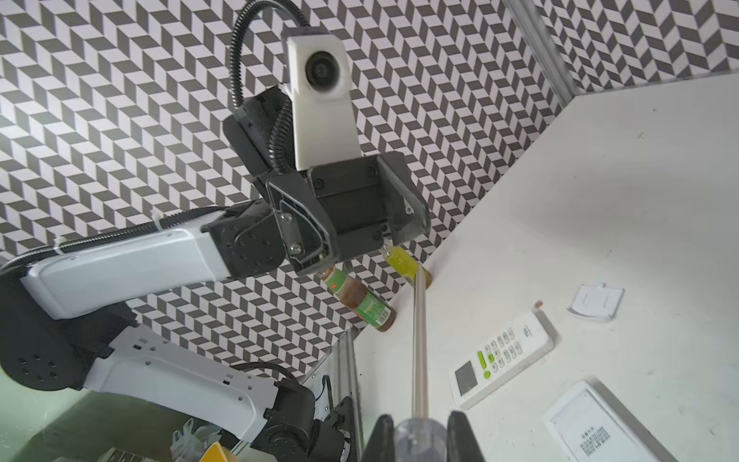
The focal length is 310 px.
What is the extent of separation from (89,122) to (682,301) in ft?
2.86

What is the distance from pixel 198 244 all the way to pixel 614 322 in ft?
1.36

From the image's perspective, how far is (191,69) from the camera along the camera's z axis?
61.3 cm

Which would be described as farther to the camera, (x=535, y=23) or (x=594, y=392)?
(x=535, y=23)

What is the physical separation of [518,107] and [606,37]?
0.19m

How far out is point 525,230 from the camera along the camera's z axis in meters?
0.49

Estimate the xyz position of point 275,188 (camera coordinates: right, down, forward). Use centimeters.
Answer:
(-6.0, -2.5, 22.2)

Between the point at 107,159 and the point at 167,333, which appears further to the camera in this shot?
the point at 167,333

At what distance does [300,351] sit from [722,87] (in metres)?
0.88

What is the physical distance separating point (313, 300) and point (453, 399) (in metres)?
0.45

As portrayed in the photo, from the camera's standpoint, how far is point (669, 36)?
414 mm

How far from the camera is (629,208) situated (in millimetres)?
355

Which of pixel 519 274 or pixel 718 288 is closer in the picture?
pixel 718 288

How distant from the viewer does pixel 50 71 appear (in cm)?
59.7

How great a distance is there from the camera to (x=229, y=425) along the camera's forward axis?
1.354ft

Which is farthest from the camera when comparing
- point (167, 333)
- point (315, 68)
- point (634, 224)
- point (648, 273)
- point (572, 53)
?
point (167, 333)

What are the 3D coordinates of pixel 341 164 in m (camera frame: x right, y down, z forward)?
(-0.017, -0.044, 0.236)

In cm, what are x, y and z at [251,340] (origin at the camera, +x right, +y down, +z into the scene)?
(-27.0, 24.6, 76.1)

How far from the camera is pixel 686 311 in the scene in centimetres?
23.6

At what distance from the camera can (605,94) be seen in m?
0.55

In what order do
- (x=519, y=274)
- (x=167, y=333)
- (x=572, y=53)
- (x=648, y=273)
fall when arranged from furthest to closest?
(x=167, y=333), (x=572, y=53), (x=519, y=274), (x=648, y=273)

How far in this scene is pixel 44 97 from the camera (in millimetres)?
605

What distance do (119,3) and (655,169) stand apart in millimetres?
824
